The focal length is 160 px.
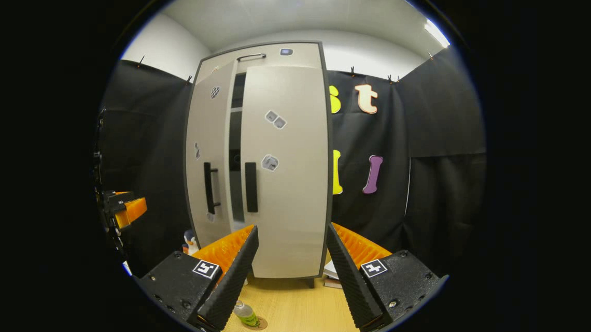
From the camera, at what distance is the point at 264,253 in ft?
1.48

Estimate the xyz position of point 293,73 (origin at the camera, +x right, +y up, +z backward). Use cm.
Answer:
(-0.3, 34.2, -42.1)

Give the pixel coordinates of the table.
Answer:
[293,306]

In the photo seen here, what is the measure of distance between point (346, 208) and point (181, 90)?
1.79 meters

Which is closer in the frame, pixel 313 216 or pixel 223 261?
pixel 223 261

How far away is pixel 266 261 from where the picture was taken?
453mm

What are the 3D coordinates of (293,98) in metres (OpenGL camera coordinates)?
(-0.003, 0.227, -0.425)

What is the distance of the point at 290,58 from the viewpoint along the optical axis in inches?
16.79

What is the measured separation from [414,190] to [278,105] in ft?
3.83

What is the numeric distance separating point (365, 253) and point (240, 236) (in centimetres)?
10.6

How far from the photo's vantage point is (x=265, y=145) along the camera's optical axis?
0.43 metres

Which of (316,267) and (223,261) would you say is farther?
(316,267)

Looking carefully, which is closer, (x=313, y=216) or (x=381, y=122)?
(x=313, y=216)

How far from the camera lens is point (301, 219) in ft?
1.46

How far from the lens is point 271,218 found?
1.444 feet

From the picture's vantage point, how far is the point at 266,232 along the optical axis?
443mm

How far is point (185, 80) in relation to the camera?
0.95m

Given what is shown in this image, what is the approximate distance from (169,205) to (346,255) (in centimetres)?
129.1
